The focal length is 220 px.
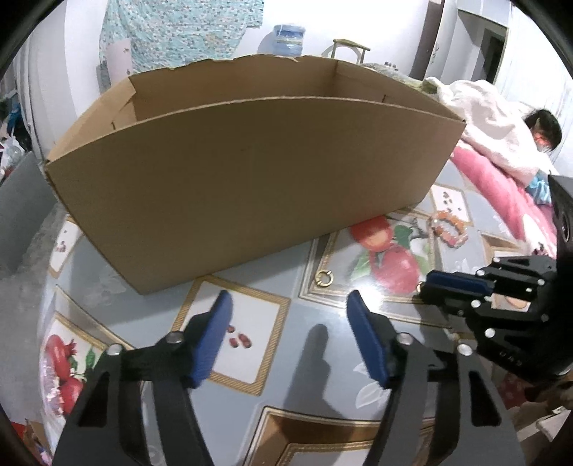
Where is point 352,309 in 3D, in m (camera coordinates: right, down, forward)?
(0.034, 0.035, 0.106)

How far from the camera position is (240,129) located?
71 millimetres

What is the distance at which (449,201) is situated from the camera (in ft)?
0.73

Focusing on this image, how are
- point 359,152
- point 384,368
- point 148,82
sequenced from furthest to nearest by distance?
point 148,82 > point 359,152 > point 384,368

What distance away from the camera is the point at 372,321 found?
3.35 inches

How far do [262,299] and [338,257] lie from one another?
0.212ft

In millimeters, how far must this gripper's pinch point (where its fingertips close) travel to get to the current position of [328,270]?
41

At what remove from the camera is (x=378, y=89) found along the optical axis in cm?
20.1

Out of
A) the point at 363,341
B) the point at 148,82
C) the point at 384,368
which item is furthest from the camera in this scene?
the point at 148,82

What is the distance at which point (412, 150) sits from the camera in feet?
0.41

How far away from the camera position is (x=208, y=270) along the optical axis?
13.6 cm

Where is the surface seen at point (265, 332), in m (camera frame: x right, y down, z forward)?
(-0.012, 0.055, 0.124)

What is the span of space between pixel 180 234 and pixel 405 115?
0.13 metres

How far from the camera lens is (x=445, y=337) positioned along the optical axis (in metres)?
0.13

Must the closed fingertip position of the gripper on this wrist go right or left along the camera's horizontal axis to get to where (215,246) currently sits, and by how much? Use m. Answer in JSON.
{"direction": "left", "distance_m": 0.040}

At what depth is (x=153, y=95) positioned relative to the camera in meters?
0.17

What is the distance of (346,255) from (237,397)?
0.12 m

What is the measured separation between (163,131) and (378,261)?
6.43 inches

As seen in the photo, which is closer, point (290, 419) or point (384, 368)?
point (384, 368)

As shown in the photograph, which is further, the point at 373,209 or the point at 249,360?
the point at 373,209

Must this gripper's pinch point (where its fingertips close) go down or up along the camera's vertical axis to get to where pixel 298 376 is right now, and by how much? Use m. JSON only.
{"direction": "down", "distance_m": 0.042}

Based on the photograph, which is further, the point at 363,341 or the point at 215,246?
the point at 215,246

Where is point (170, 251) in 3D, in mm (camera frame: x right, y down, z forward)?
(-61, 5, 105)

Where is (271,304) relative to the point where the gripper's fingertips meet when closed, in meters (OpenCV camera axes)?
(-0.009, 0.005, 0.005)

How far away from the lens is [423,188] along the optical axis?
189 millimetres

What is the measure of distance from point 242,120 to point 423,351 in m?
0.11

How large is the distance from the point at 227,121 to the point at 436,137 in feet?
0.49
